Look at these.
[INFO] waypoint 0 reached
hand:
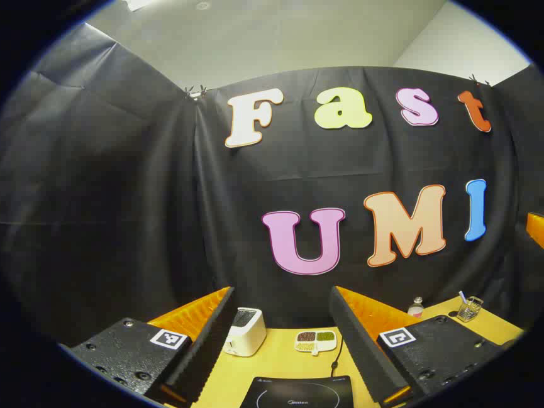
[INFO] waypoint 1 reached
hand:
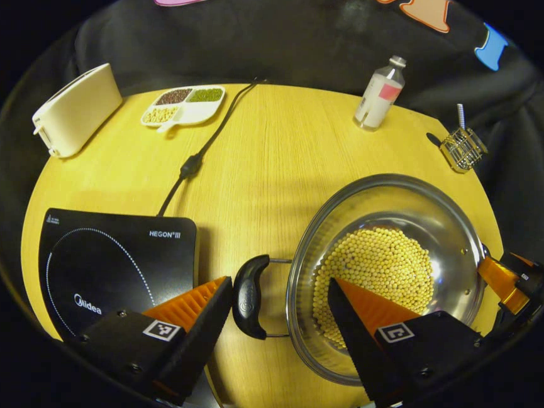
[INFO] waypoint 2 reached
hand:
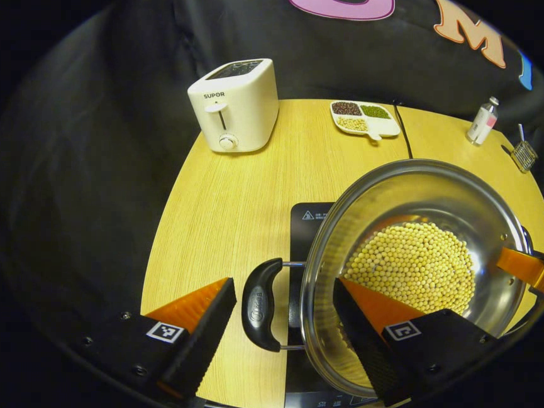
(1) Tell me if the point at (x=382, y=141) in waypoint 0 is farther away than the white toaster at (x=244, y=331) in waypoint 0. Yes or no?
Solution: yes
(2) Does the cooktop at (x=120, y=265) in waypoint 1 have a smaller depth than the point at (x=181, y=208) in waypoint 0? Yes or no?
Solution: yes
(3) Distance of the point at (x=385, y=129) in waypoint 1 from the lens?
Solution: roughly 0.368 m
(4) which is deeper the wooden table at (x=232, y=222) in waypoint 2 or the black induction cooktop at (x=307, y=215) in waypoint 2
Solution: the wooden table
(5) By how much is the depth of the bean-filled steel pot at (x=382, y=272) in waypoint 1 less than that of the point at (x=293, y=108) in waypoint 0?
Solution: 0.544 m
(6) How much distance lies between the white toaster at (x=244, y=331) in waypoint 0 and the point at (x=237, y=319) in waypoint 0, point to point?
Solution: roughly 0.092 m
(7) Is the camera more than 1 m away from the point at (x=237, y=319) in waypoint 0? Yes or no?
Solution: no
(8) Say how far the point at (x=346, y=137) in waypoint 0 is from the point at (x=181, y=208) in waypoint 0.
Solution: roughly 0.721 m
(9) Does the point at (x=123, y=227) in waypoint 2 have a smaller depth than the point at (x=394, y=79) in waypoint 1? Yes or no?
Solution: no
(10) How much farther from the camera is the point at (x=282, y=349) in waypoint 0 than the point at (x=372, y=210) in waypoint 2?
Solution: 0.395 m
